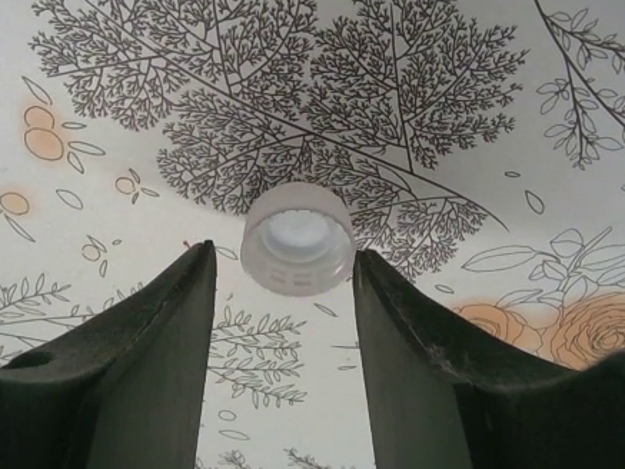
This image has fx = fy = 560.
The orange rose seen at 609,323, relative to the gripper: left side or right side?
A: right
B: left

A

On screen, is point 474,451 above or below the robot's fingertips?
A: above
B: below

B

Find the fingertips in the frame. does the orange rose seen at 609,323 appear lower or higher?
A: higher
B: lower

B

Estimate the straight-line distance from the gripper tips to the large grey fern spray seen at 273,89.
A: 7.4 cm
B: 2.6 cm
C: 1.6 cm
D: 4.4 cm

D

